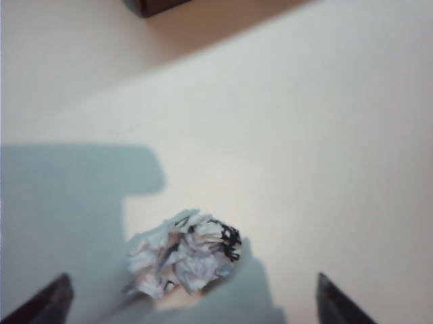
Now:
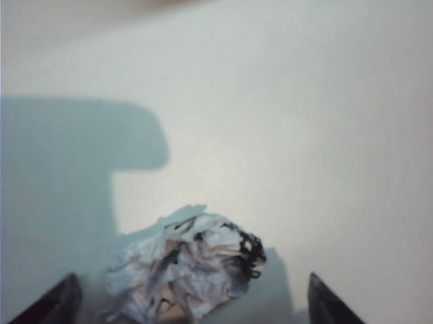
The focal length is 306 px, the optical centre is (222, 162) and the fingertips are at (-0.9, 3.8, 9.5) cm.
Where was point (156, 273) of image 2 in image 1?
[162, 261]
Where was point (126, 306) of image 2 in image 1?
[141, 283]
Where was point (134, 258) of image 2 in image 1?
[146, 246]
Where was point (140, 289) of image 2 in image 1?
[151, 270]
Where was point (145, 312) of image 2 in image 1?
[155, 288]
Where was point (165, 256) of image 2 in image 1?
[169, 247]
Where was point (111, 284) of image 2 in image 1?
[130, 264]
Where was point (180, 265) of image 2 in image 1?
[180, 252]
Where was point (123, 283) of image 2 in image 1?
[138, 263]
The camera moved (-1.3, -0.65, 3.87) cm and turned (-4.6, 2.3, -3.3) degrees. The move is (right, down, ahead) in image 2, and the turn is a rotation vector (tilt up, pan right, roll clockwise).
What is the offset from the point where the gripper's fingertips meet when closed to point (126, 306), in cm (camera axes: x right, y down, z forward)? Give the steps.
Match in image 1: (141, 283)
Lens distortion: small
Corrected for the turn = (141, 283) rotated by (4.6, -2.3, 3.3) degrees = (124, 252)
Shift in y = 252 - 306 = -54 px
Pixels from centre = 252 - 162 = 90 px
Depth = (focal length * move down - pixels from centre * move ahead) / shift = (306 * (-0.65) - 90 * 3.87) / (-54) = (-198.9 - 348.3) / (-54) = -547.2 / (-54) = 10.1 cm
Right of the camera = (x - centre x) * depth / focal length = (126 - 222) * 10.1 / 306 = -3.2 cm
Down from the camera = (y - centre y) * depth / focal length = (306 - 162) * 10.1 / 306 = 4.8 cm
From the fingertips = (right, down, depth) - fingertips = (-3.2, 4.8, 10.1) - (-0.9, 3.8, 9.5) = (-2.3, 1.0, 0.6) cm
Is that point where the fingertips would close? maybe
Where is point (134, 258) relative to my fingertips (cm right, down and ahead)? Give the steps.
Match in image 1: (146, 246)
Lens distortion: small
Corrected for the turn = (146, 246) rotated by (4.6, -2.3, 3.3) degrees = (130, 216)
Shift in y = 216 - 258 = -42 px
Pixels from centre = 216 - 162 = 54 px
Depth = (focal length * move down - pixels from centre * move ahead) / shift = (306 * (-0.65) - 54 * 3.87) / (-42) = (-198.9 - 208.98) / (-42) = -407.88 / (-42) = 9.7 cm
Right of the camera = (x - centre x) * depth / focal length = (134 - 222) * 9.7 / 306 = -2.8 cm
Down from the camera = (y - centre y) * depth / focal length = (258 - 162) * 9.7 / 306 = 3.0 cm
From the fingertips = (right, down, depth) - fingertips = (-2.8, 3.0, 9.7) - (-0.9, 3.8, 9.5) = (-1.9, -0.8, 0.2) cm
Is that point where the fingertips would close? maybe
